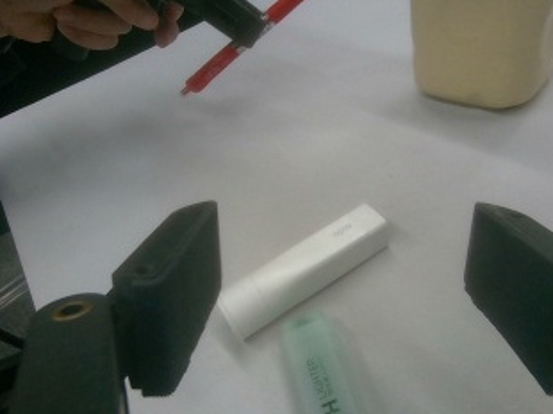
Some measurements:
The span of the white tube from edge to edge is 2.4 cm.
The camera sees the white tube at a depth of 18.0 cm.
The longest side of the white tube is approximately 8.7 cm.
